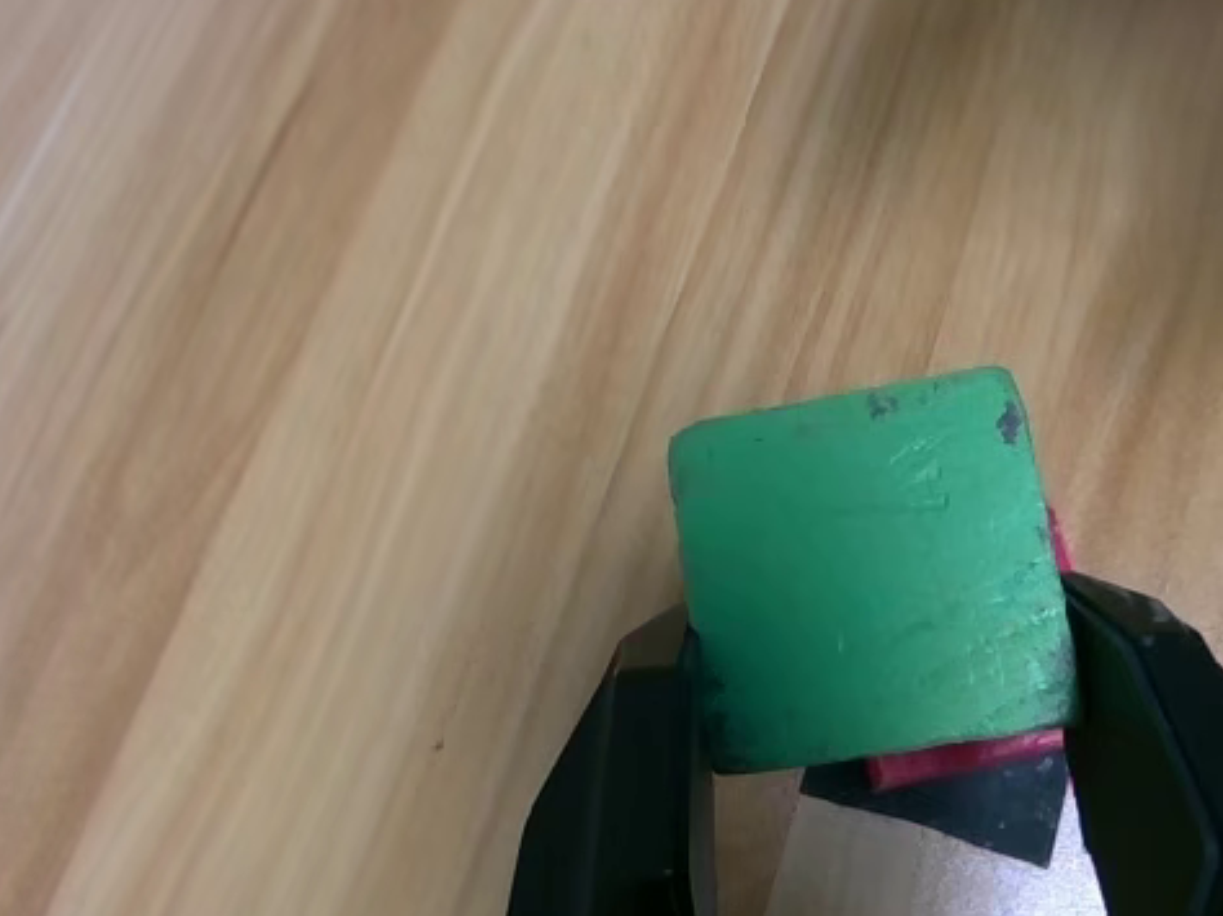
- What distance separates the green block at pixel (873, 568) from the camera, in centimetres?
= 11.6
- Teleop here, how wide is the green block at pixel (873, 568) so I can set the jaws, in centimetres?
= 4.2
